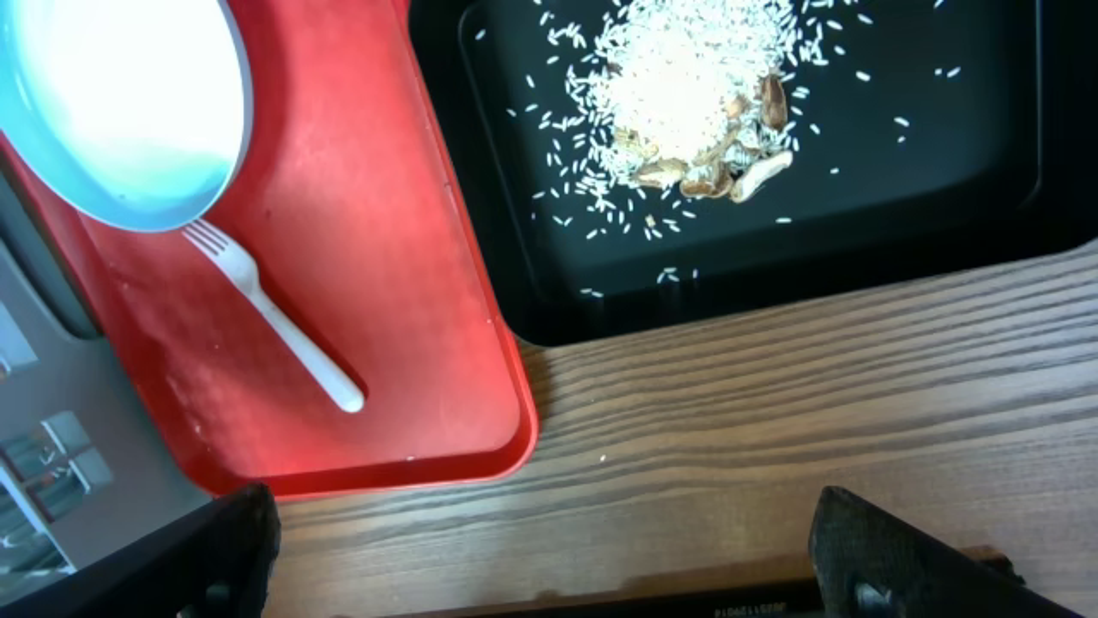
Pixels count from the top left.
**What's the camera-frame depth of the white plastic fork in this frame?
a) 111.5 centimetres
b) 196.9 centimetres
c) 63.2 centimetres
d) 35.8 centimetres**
d)

